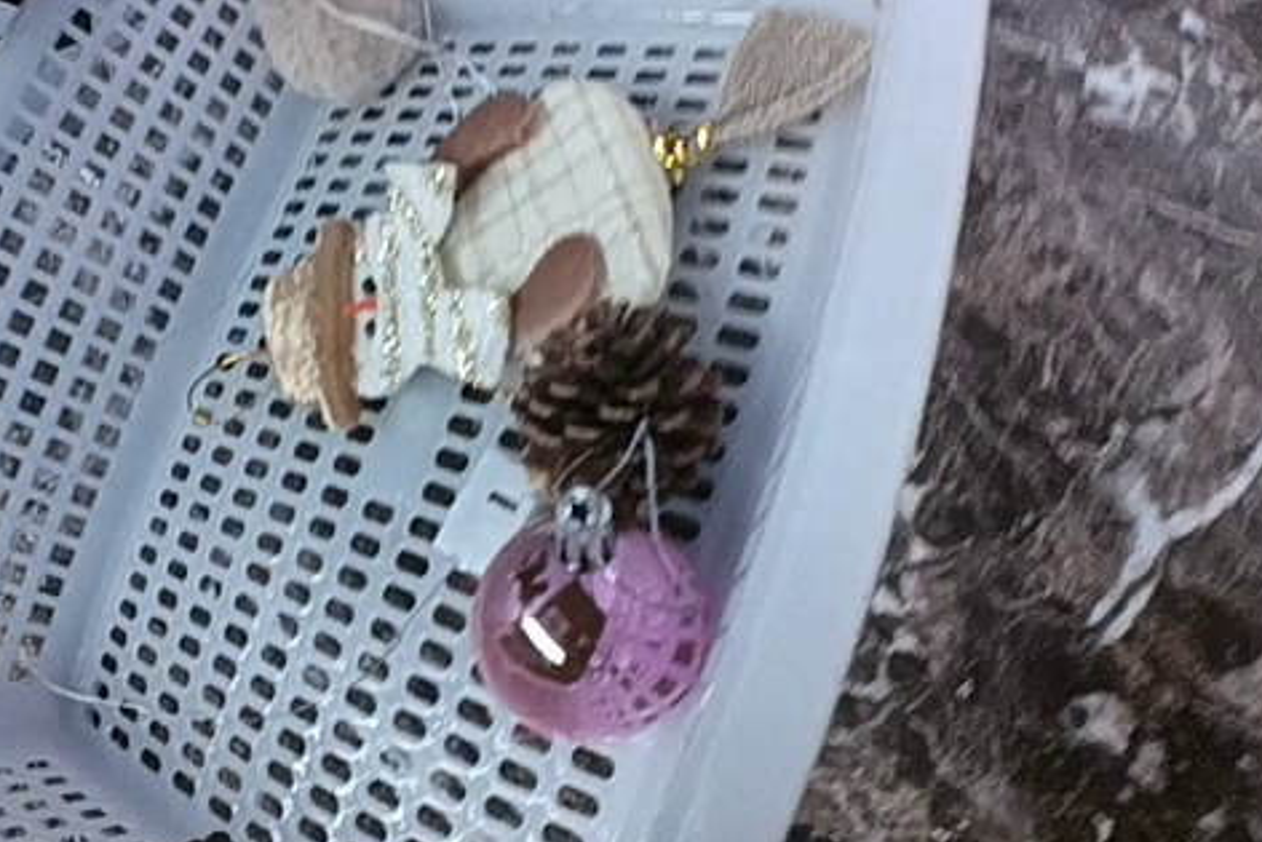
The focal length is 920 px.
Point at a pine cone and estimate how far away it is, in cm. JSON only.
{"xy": [610, 372], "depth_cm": 18.6}
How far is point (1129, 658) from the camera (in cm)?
15.7
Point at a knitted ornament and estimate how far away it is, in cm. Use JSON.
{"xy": [343, 22], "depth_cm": 26.5}
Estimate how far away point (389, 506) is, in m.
0.240
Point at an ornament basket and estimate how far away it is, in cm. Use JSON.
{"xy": [14, 517], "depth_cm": 24.9}
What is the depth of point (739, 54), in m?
0.229
